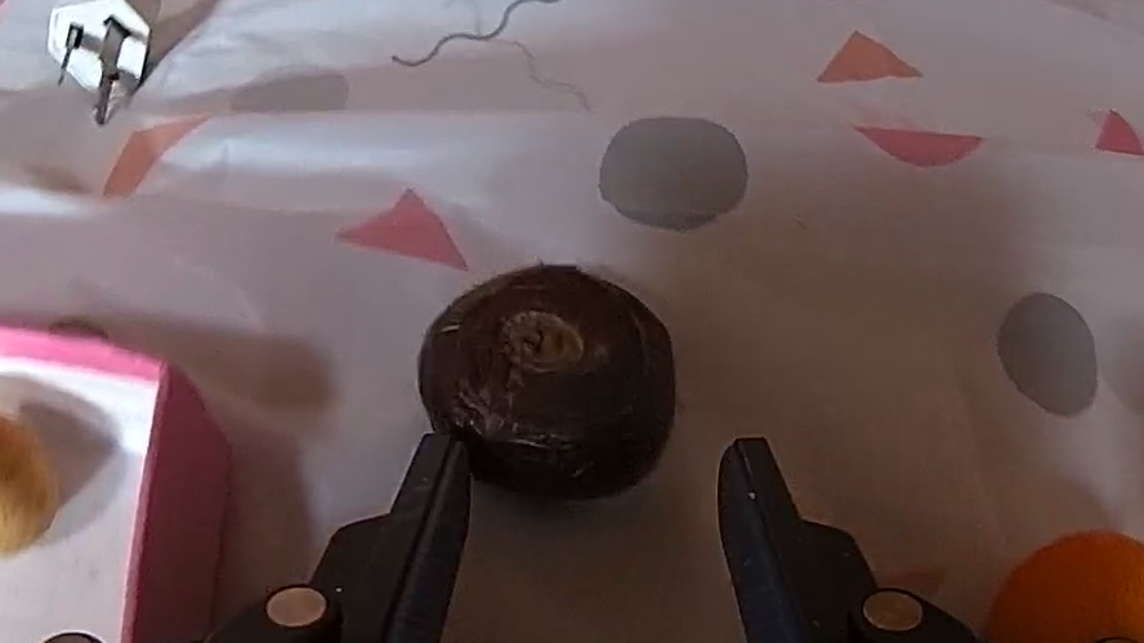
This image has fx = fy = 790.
What does the dark brown round fruit located at (549,370) measure across? Use a full sentence. The real width of the dark brown round fruit located at (549,370) is roughly 43 millimeters.
From where this photo was taken, how far away is the dark brown round fruit located at (549,370)? Use a full sentence. The picture puts the dark brown round fruit located at (549,370) at a depth of 127 millimeters.
